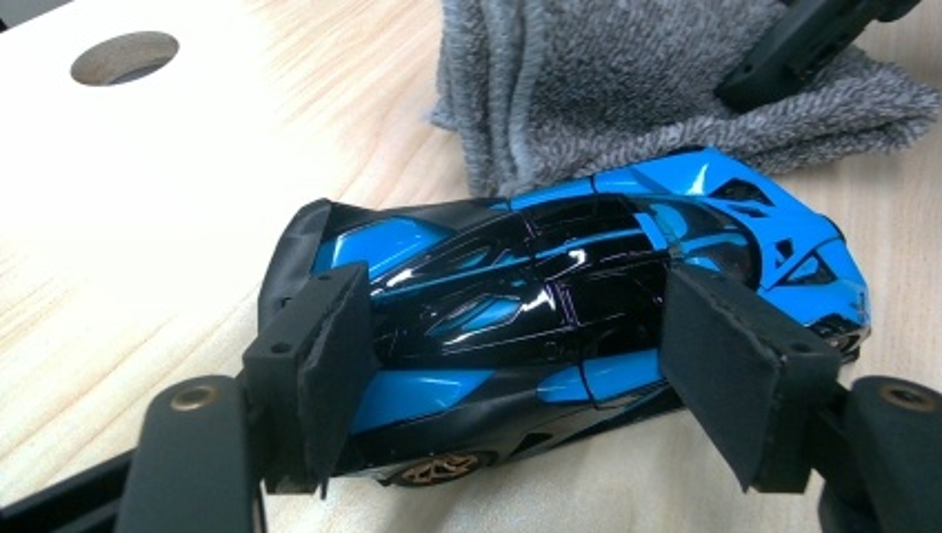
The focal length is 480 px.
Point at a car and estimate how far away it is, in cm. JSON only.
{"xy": [518, 283], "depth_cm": 9.4}
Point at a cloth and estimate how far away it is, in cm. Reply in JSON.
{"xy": [580, 81], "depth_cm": 14.2}
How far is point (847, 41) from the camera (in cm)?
14.5
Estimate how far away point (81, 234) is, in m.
0.166
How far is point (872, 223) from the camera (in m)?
0.156
